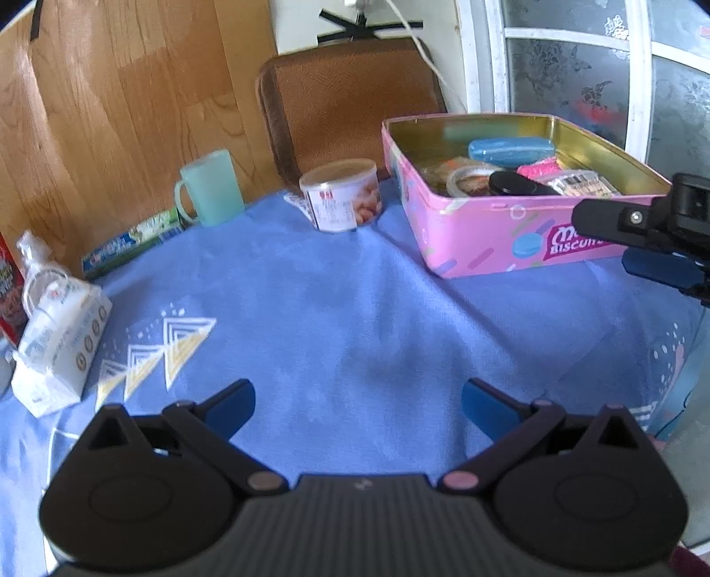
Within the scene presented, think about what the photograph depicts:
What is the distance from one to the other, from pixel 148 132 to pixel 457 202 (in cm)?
51.0

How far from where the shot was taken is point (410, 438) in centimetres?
16.9

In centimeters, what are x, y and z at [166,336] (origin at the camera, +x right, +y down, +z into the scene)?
(-18.2, 3.0, 26.5)

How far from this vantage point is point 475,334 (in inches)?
8.40

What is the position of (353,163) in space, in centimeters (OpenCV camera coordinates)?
(-1.1, -16.1, 35.5)

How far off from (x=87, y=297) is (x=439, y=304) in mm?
362

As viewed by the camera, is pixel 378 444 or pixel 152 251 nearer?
pixel 378 444

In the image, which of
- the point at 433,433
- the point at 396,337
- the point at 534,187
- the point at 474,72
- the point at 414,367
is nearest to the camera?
the point at 433,433

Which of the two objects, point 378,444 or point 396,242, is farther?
point 396,242

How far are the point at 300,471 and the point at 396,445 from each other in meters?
0.055

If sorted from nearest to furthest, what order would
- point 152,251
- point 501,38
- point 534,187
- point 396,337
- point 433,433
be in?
1. point 433,433
2. point 396,337
3. point 534,187
4. point 152,251
5. point 501,38

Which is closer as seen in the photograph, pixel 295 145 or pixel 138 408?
pixel 138 408

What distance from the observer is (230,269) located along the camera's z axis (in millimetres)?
332

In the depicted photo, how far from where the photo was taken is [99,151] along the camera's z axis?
1.229 ft

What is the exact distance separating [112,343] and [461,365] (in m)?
0.332

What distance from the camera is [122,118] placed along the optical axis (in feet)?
1.205

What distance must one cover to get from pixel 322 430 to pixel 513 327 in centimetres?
14.6

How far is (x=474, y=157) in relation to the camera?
16.47 inches

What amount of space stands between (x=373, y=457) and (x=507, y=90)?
76.6 centimetres

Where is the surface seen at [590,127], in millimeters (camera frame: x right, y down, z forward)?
(437, -340, 453)

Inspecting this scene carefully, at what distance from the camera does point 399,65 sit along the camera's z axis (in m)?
0.507

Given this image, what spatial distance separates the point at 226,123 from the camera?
46.9 cm

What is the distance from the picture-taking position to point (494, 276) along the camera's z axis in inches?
10.13
